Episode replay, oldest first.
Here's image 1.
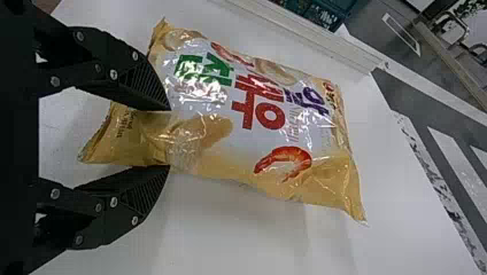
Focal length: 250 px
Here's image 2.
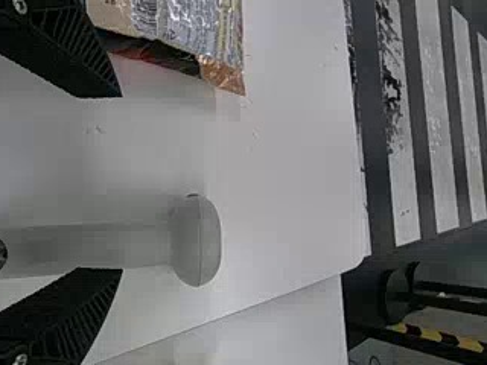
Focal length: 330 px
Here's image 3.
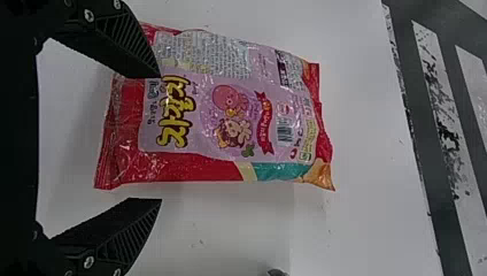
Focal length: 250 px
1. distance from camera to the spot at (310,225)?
Around 0.300 metres.
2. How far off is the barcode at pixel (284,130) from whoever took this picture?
Depth: 0.256 metres.
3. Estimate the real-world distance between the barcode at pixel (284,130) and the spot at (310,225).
0.128 metres or so.
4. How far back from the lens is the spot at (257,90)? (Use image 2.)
0.373 metres, roughly.
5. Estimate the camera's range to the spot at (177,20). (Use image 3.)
It's roughly 0.300 metres from the lens.
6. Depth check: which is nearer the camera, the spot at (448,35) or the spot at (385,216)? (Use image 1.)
Should be the spot at (385,216).
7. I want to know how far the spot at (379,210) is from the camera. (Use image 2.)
I'd say 2.067 metres.
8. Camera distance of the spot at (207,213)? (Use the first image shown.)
0.218 metres or so.
